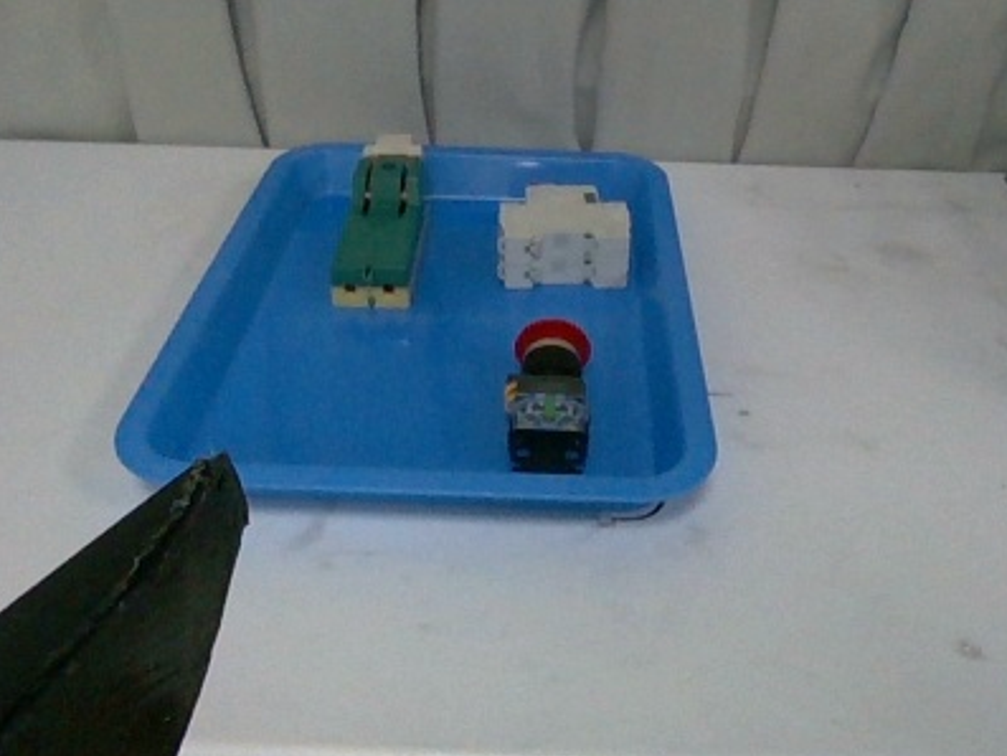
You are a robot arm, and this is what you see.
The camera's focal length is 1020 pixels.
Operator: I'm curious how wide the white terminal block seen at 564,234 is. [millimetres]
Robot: 74 mm.
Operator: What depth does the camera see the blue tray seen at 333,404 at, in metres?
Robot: 0.51 m.
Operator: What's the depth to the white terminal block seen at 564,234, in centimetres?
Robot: 58 cm.
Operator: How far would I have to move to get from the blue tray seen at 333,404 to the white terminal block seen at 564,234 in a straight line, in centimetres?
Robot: 16 cm.
